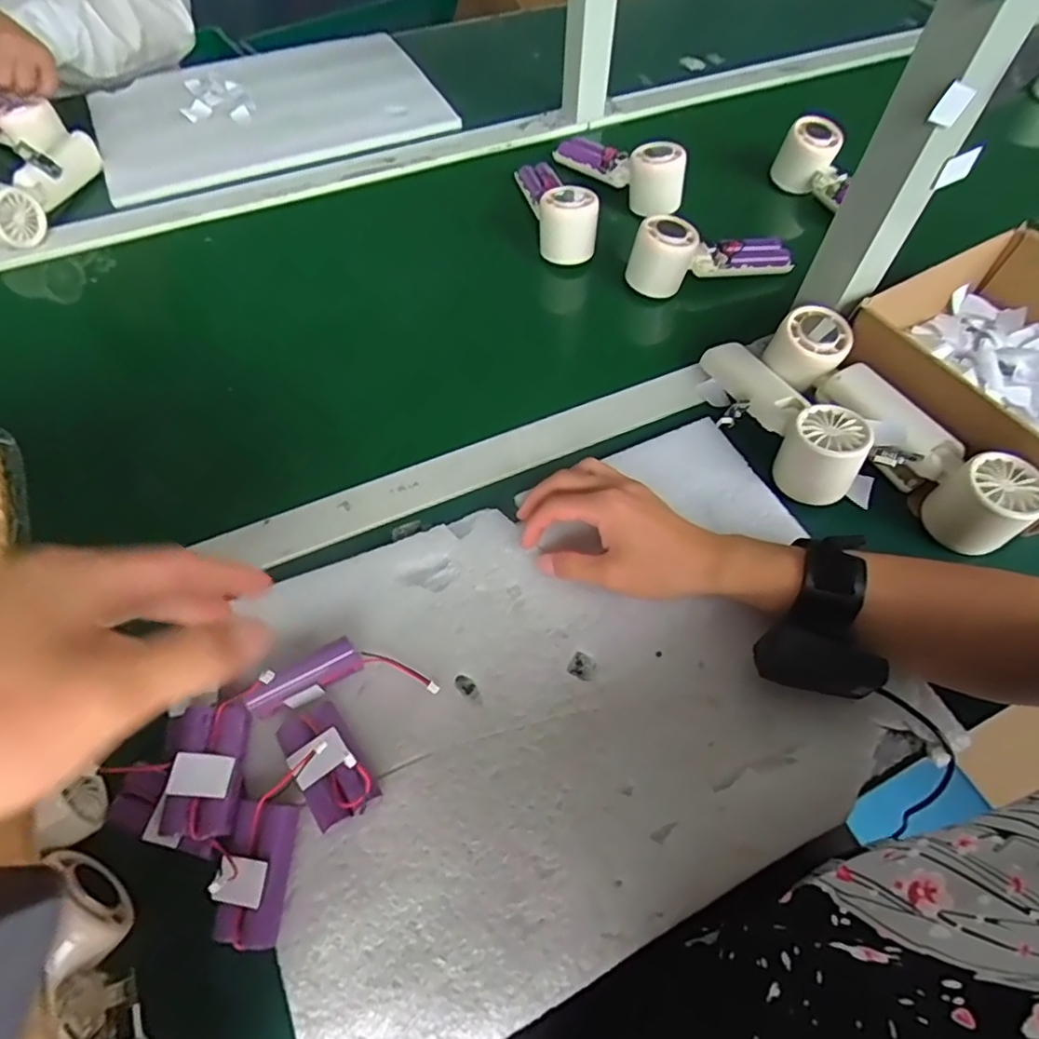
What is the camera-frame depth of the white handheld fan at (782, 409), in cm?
48.0
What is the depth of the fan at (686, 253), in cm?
59.9
